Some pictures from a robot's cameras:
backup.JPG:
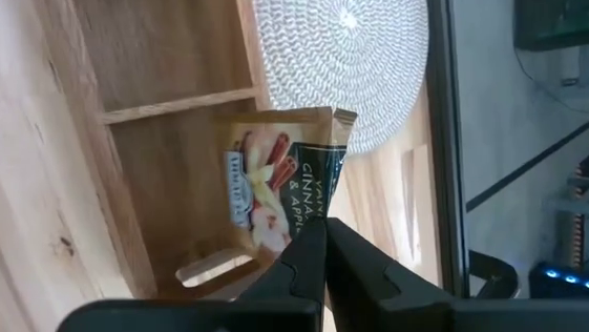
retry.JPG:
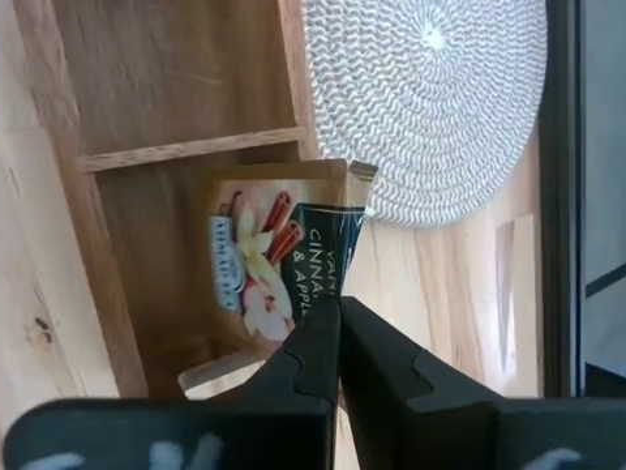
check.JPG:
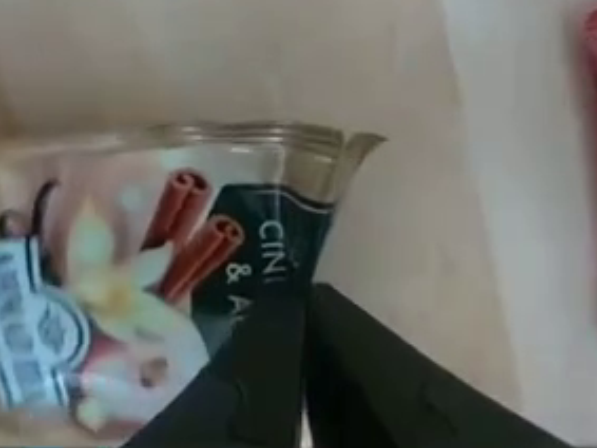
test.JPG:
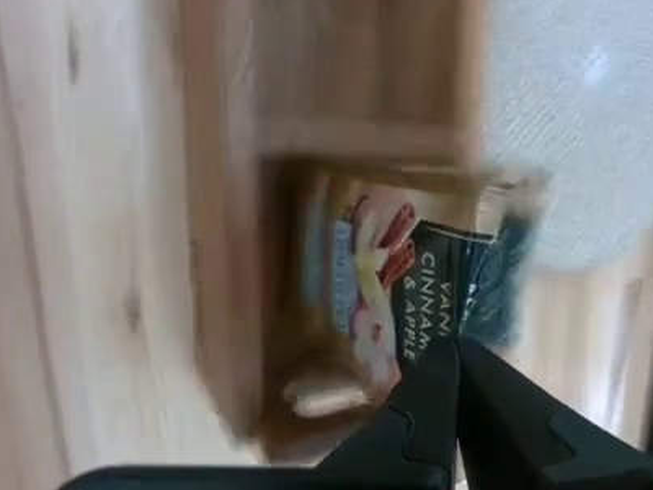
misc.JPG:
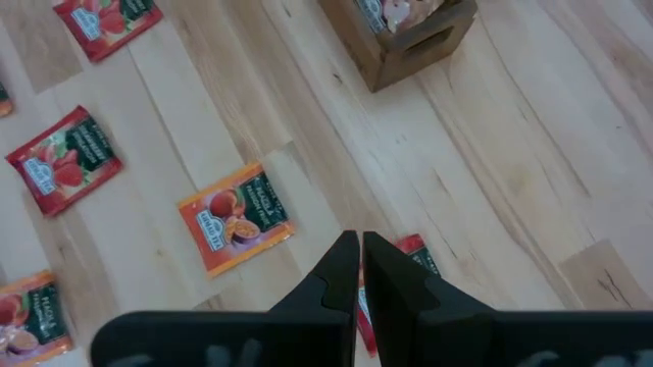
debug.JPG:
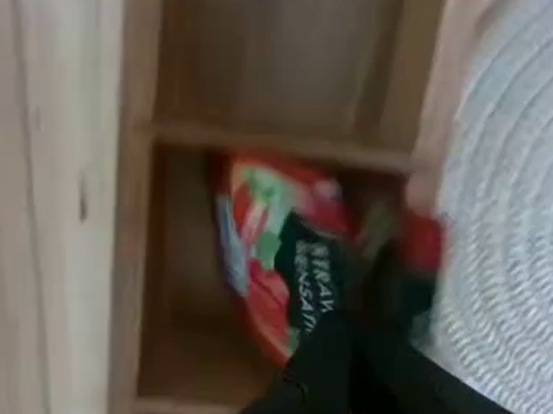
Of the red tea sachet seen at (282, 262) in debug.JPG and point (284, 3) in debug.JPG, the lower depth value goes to the red tea sachet seen at (282, 262) in debug.JPG.
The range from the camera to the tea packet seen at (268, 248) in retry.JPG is 12.7 centimetres.
